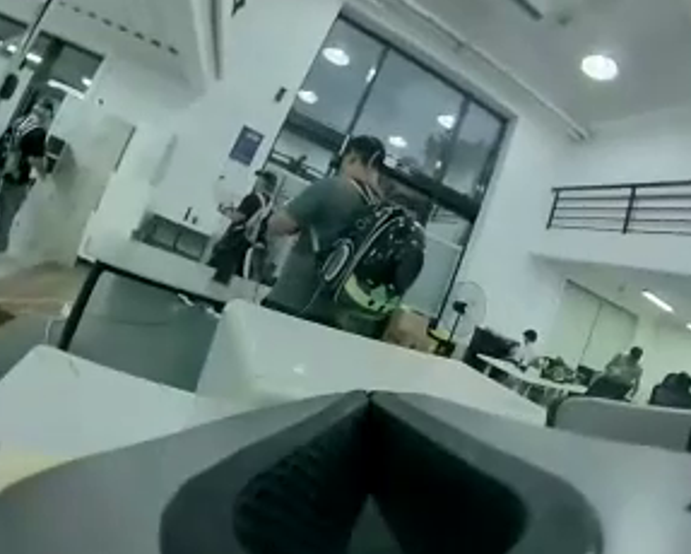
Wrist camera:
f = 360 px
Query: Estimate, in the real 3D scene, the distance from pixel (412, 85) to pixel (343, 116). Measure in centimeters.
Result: My estimate is 126.1 centimeters.
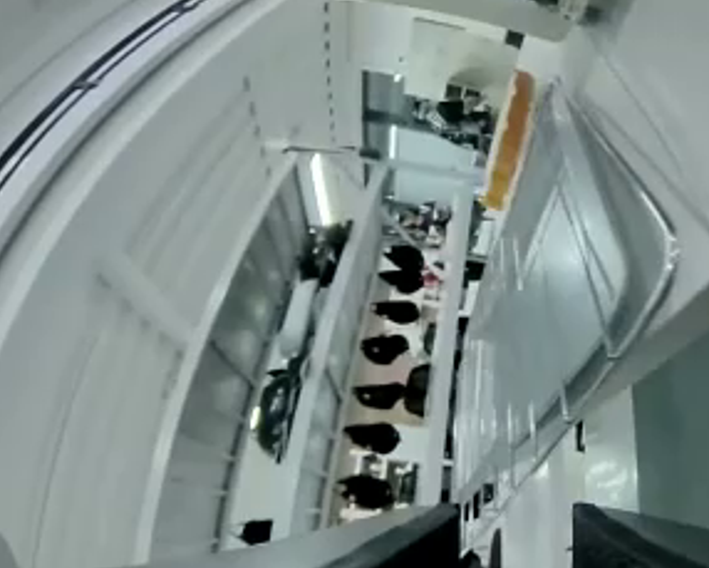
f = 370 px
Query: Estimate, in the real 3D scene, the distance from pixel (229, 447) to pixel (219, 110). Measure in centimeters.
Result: My estimate is 230.4 centimeters.
